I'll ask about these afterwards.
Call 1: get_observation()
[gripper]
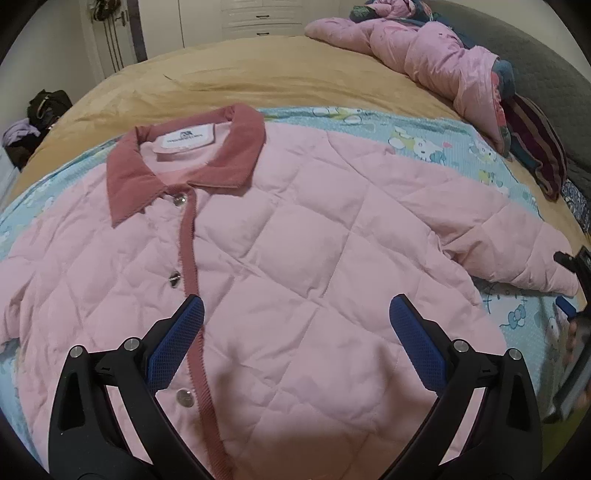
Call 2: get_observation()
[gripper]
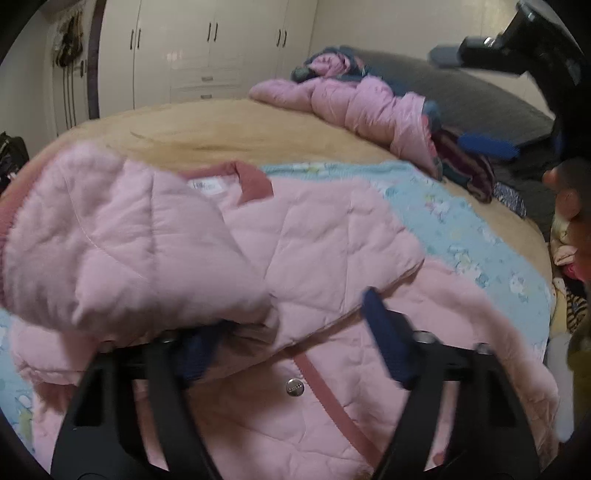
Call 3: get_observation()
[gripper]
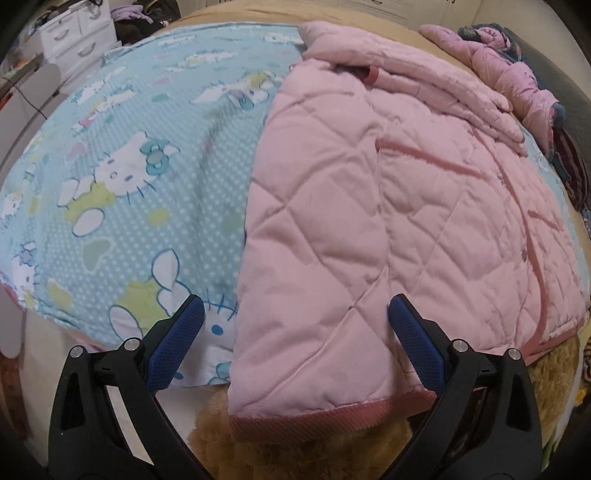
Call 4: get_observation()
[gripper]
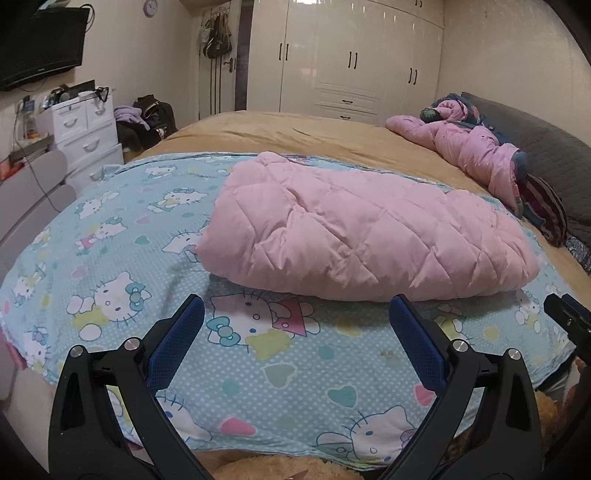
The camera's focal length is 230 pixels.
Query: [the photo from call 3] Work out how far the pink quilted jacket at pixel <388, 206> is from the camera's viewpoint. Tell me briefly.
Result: Around 13.5cm.
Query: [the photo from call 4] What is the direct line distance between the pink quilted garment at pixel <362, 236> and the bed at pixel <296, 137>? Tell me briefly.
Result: I get 81.1cm.
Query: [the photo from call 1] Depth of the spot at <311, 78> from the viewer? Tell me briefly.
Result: It's about 49.8cm away.
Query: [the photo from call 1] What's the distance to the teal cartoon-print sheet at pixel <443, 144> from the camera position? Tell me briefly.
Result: Roughly 35.4cm from the viewpoint.
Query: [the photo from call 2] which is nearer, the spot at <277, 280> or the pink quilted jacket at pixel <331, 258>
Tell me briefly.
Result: The spot at <277, 280> is closest.
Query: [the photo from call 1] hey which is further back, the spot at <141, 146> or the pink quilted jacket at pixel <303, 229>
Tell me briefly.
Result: That's the spot at <141, 146>.
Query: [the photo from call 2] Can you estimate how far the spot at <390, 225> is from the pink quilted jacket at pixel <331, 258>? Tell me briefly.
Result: ~13.0cm
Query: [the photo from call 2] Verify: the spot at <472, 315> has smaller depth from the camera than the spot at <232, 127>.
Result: Yes
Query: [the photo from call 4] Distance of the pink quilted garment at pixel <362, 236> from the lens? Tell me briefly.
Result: 23.5cm.
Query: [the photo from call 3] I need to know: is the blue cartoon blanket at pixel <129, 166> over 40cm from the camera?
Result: No
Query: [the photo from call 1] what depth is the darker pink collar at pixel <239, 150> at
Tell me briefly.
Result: About 24.3cm.
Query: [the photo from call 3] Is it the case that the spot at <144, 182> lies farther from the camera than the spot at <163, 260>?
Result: Yes
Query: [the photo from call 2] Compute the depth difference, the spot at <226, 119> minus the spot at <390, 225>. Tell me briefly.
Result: 52.6cm, approximately.
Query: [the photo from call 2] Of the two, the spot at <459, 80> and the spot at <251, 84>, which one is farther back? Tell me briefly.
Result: the spot at <251, 84>
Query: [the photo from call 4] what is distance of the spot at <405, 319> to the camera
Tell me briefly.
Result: The depth is 9.2cm.
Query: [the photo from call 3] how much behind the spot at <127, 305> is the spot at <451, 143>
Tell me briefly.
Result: By about 8.2cm.
